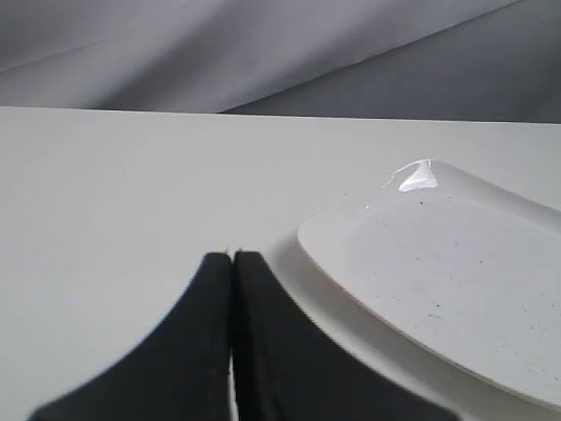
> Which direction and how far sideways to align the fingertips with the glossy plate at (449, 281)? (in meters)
right 0.148
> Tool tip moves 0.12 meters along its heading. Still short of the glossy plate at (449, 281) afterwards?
yes
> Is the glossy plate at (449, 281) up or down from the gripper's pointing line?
down
